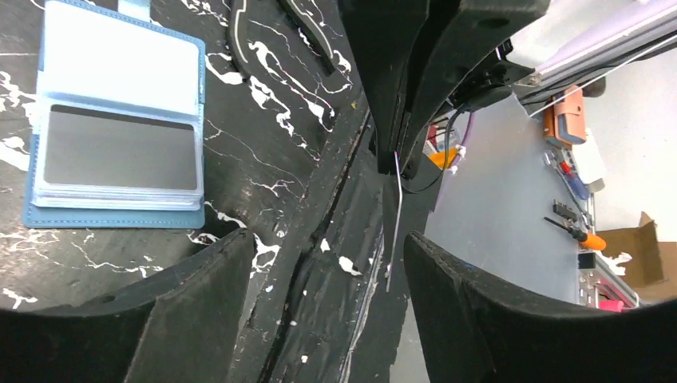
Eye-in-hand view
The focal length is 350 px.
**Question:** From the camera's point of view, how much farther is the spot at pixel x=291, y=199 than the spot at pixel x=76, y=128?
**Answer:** With the spot at pixel x=76, y=128 set to zero depth, the spot at pixel x=291, y=199 sits at 95 mm.

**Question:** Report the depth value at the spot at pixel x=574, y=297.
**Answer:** Measured from the camera, the spot at pixel x=574, y=297 is 586 mm away.

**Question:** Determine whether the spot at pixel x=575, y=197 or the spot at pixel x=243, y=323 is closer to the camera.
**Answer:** Comparing the spot at pixel x=575, y=197 with the spot at pixel x=243, y=323, the nearer to the camera is the spot at pixel x=243, y=323.

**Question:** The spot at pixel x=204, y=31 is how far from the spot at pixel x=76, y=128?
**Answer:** Between the spot at pixel x=76, y=128 and the spot at pixel x=204, y=31, the distance is 155 mm.

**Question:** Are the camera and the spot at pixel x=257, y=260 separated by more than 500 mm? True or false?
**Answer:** False.

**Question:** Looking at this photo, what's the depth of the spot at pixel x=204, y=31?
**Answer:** The distance between the lens and the spot at pixel x=204, y=31 is 332 mm.

